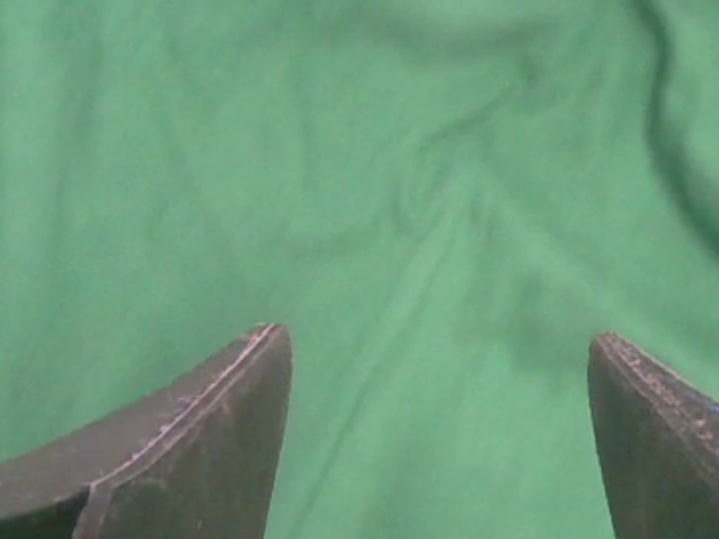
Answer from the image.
- Which one is more in the foreground, the surface at (178, 164) or the surface at (682, 16)?
= surface at (178, 164)
- is the surface at (316, 432) closer than 15 inches to the camera
Reply YES or NO.
= YES.
- Are the camera and the surface at (408, 450) separated by more than 30 inches? Reply YES or NO.
= NO.
- Determine the distance from the surface at (682, 16) to the surface at (8, 34). I need it in inches.
= 10.0
- what is distance of the surface at (622, 150) to the camera
I need it in inches.
= 11.9
- Let me know the depth of the surface at (562, 136). I need it in inches.
= 11.6
- What is the depth value of the surface at (8, 34) in inches?
= 10.4
- What's the straight distance from the surface at (562, 136) over to the surface at (622, 150) in inches?
= 1.1
